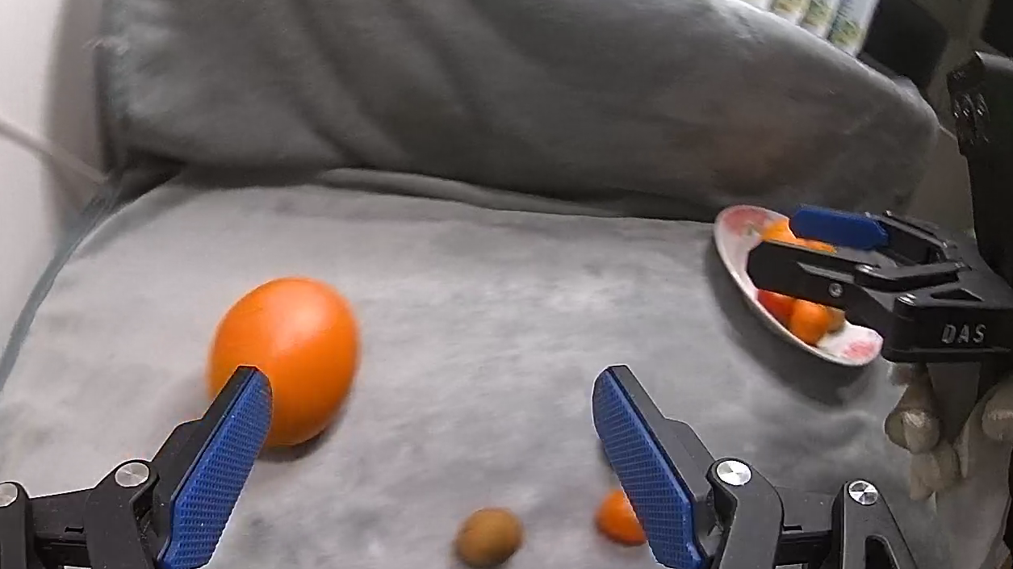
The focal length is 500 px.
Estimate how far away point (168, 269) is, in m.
0.26
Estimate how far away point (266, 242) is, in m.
0.30
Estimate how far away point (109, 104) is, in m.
0.24
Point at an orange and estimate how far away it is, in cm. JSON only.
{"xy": [291, 328], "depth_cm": 18.8}
